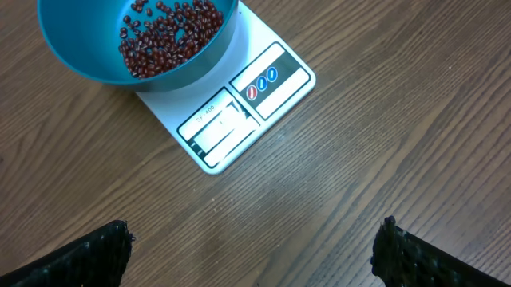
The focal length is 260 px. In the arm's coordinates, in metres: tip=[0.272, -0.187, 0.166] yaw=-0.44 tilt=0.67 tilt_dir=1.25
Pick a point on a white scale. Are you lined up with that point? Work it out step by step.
White scale: pixel (217, 114)
Spot straight below the gripper: (270, 212)
Offset right in the image ≈ -0.054 m
Offset up in the image ≈ 0.097 m
Image right, in the arm's axes = (cos(yaw), sin(yaw)) = (cos(-0.44), sin(-0.44)) = (0.905, -0.426)
Image up, in the arm's axes = (-sin(yaw), cos(yaw)) = (0.426, 0.905)
Move = offset right × image right + offset up × image up = -0.054 × (0.905, -0.426) + 0.097 × (0.426, 0.905) = (-0.008, 0.111) m
New position = tip + move = (0.272, -0.187) + (-0.008, 0.111) = (0.264, -0.076) m
Distance to move = √((-0.008)² + 0.111²) = 0.111 m
Lined up (within 0.02 m)? 0.111 ≥ 0.02, so no
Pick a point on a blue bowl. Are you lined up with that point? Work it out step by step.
Blue bowl: pixel (81, 24)
Spot straight below the gripper: (270, 212)
Offset right in the image ≈ -0.172 m
Offset up in the image ≈ 0.169 m
Image right, in the arm's axes = (cos(yaw), sin(yaw)) = (cos(-0.44), sin(-0.44)) = (0.905, -0.426)
Image up, in the arm's axes = (-sin(yaw), cos(yaw)) = (0.426, 0.905)
Move = offset right × image right + offset up × image up = -0.172 × (0.905, -0.426) + 0.169 × (0.426, 0.905) = (-0.084, 0.226) m
New position = tip + move = (0.272, -0.187) + (-0.084, 0.226) = (0.188, 0.039) m
Distance to move = √((-0.084)² + 0.226²) = 0.241 m
Lined up (within 0.02 m)? 0.241 ≥ 0.02, so no
